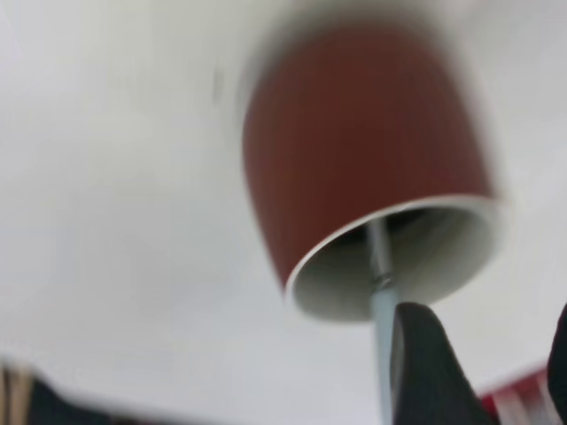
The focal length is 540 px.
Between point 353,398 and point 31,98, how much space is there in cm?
56.6

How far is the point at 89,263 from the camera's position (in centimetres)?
33.5

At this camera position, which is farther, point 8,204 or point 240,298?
point 240,298

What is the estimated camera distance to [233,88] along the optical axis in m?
0.25

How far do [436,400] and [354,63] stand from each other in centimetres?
16.4

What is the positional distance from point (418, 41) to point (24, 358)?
367 millimetres

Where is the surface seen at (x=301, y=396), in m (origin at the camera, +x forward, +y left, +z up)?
(0.636, -0.014, -0.207)

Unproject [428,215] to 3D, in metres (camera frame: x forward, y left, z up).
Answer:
(0.251, -0.064, 0.002)

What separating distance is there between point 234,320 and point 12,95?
0.868 ft

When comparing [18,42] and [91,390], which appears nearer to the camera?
[18,42]

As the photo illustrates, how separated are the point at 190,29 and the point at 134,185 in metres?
0.10

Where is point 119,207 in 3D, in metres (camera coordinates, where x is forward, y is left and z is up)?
(0.300, 0.094, 0.006)

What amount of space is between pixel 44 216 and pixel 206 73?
12.6 centimetres

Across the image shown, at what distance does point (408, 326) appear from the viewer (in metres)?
0.11

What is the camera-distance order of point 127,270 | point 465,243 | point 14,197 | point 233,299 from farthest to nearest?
point 233,299
point 127,270
point 14,197
point 465,243

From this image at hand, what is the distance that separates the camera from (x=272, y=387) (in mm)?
589

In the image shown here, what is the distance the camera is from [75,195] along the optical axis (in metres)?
0.28

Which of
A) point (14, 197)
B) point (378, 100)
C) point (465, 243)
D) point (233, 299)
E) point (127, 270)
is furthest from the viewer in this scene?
point (233, 299)

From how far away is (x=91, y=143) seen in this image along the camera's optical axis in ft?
0.85

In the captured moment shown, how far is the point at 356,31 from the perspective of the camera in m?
0.23

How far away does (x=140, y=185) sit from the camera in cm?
29.0

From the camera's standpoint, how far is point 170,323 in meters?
0.42

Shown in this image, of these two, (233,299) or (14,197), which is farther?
(233,299)
